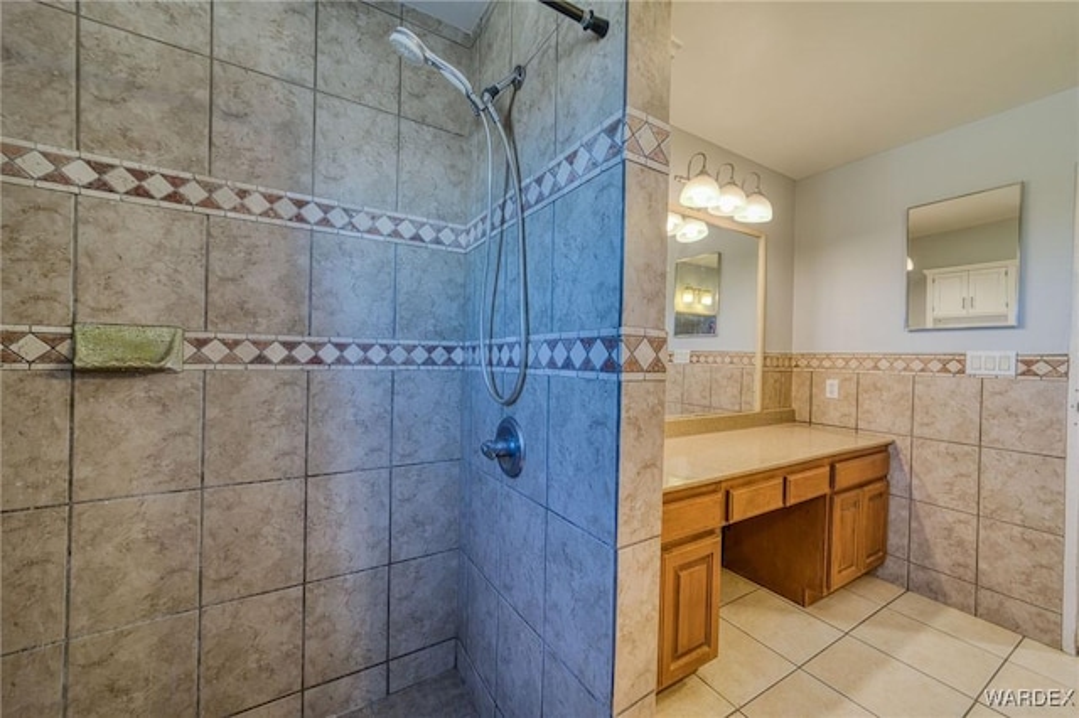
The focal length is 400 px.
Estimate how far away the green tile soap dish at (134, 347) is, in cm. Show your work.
Opposite edges: (73, 347), (183, 347)
True size ≈ 28.5 cm
Size in the image = 183 - 73 = 110 px
Depth = focal length · true size / size in the image = 400 · 28.5 / 110 = 103.6 cm
